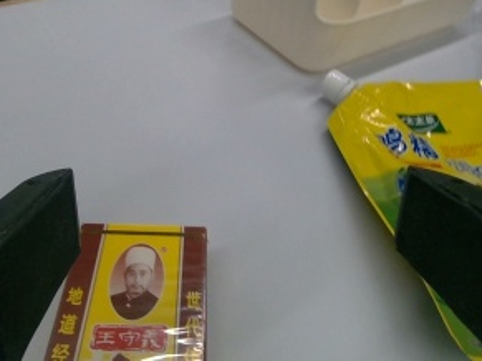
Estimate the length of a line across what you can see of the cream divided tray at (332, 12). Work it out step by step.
True span ≈ 21.9 cm
Edge pixels: (236, 17), (462, 17)
Apparent span = 462 - 236 = 226 px
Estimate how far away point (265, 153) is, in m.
0.234
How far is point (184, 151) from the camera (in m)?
0.232
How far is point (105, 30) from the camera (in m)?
0.335
